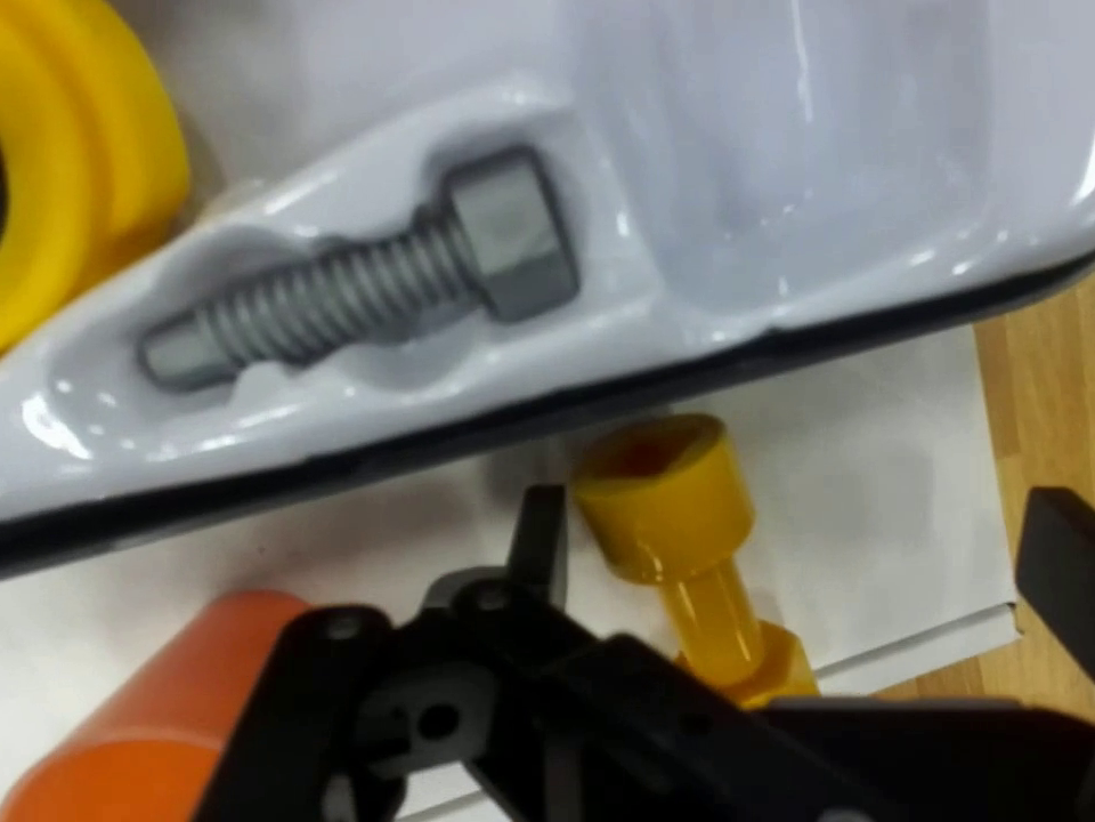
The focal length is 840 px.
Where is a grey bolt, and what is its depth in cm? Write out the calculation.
Position in the image: (367, 287)
Opposite edges: (139, 359), (559, 219)
Span in the image = sqrt((559 - 139)**2 + (359 - 219)**2) = 443 px
Physical span ~ 5.4 cm
Distance from the camera = focal length * physical span / span in the image = 840 * 5.4 / 443 = 10.2 cm
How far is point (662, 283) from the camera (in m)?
0.104
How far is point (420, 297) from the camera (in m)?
0.102
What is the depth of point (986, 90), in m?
0.098
